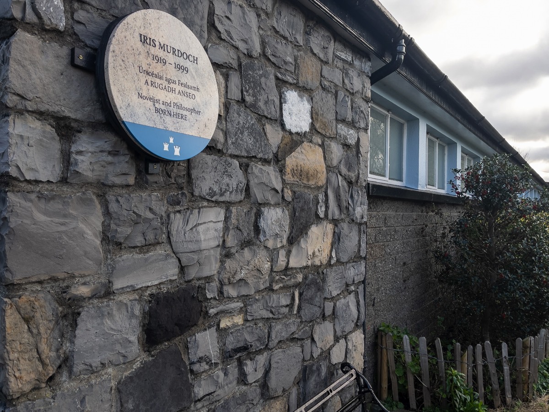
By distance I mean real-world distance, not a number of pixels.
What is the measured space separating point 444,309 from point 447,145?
2.70m

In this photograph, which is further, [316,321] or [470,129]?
[470,129]

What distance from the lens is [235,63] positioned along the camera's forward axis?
1.95 metres

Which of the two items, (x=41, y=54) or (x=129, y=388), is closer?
(x=41, y=54)

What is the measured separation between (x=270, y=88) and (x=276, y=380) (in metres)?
1.59

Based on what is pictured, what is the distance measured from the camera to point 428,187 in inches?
227

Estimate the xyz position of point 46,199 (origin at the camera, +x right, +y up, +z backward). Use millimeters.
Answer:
(-726, 20, -1266)

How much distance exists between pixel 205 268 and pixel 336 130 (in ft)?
4.66

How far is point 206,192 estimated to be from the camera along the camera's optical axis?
71.0 inches

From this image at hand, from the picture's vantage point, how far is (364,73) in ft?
9.97

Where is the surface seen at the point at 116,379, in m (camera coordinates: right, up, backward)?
(-0.58, -0.63, -1.45)

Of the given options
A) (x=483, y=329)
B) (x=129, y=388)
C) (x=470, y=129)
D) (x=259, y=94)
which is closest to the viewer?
(x=129, y=388)

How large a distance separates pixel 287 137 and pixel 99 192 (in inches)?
45.9

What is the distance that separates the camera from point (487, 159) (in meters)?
5.19

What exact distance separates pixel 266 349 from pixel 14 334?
124cm

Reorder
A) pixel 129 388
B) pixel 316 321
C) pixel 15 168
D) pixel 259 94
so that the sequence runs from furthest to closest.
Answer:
pixel 316 321
pixel 259 94
pixel 129 388
pixel 15 168

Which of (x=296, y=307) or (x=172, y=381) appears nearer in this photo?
(x=172, y=381)

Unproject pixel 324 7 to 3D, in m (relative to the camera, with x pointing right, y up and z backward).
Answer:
(0.30, 1.21, -2.42)

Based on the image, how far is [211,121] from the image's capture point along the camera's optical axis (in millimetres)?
1764

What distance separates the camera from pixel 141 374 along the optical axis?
5.03ft

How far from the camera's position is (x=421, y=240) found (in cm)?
476

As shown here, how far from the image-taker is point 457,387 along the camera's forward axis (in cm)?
331

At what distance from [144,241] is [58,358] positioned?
48 cm
